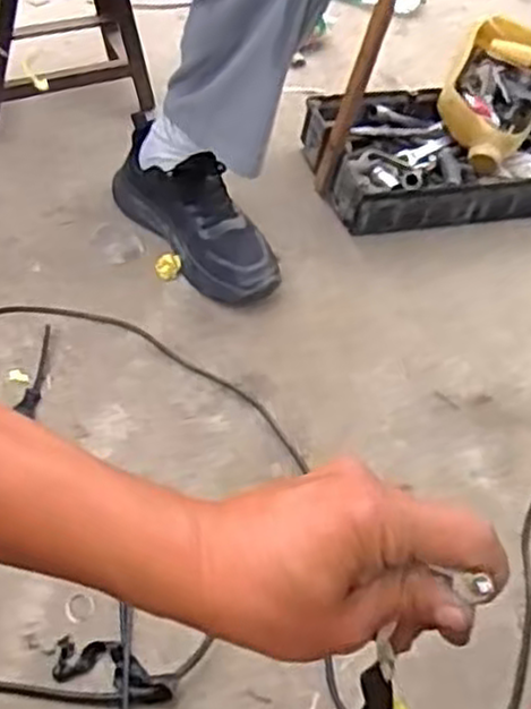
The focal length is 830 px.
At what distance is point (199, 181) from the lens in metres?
0.920

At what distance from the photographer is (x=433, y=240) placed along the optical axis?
42.04 inches

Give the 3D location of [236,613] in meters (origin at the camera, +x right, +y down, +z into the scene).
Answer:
(-0.014, 0.101, 0.362)

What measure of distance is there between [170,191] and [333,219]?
23.7cm

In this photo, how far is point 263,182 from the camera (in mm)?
1093

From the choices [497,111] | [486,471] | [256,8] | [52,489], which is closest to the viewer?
[52,489]

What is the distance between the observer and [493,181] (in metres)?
1.050

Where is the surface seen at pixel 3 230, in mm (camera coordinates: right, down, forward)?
(-314, -147, 965)

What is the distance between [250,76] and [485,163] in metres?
0.407

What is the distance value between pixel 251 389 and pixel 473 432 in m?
0.221

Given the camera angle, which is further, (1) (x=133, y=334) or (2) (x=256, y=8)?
(1) (x=133, y=334)

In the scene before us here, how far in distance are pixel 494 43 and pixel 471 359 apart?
44.9cm

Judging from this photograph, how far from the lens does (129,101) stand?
1108 mm

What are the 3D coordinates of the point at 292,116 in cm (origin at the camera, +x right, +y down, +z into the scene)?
(4.1, -33.6, 115.8)

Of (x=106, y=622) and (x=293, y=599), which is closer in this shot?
(x=293, y=599)

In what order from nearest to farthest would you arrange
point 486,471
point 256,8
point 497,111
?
point 256,8, point 486,471, point 497,111

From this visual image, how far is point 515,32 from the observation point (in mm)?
1123

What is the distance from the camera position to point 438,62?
1354mm

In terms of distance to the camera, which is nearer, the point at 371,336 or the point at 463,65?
the point at 371,336

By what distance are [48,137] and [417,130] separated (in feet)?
1.615

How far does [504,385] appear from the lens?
950 mm

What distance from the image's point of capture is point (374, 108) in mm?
1105

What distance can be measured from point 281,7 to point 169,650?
560 mm
